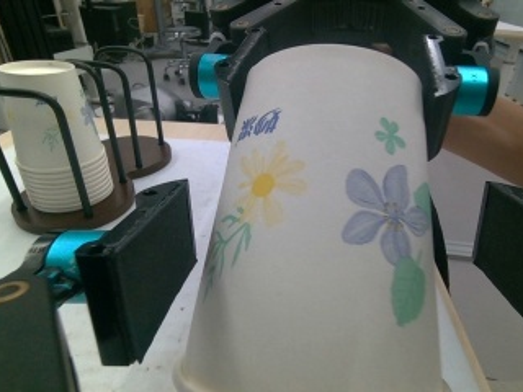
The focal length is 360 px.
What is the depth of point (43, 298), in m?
0.06
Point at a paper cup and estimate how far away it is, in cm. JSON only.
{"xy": [316, 322], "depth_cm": 7.2}
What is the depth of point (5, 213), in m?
0.34
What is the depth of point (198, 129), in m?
0.57
